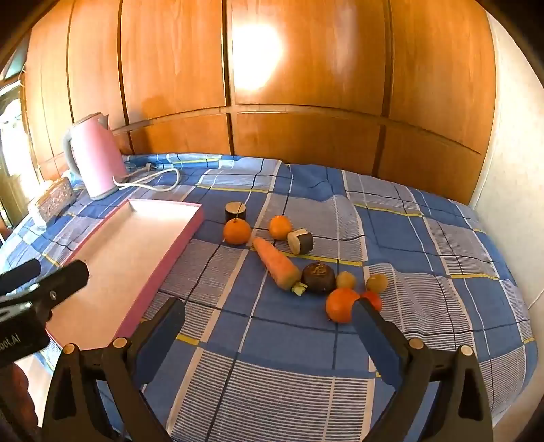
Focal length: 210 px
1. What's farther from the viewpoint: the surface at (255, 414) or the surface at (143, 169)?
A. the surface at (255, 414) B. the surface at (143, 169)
B
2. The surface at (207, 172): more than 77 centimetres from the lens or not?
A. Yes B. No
B
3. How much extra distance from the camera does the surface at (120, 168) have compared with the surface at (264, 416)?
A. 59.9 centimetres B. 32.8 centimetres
B
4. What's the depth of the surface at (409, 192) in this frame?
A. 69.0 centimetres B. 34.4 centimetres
B
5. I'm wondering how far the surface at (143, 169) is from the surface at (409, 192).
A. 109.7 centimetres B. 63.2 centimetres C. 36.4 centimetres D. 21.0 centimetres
B
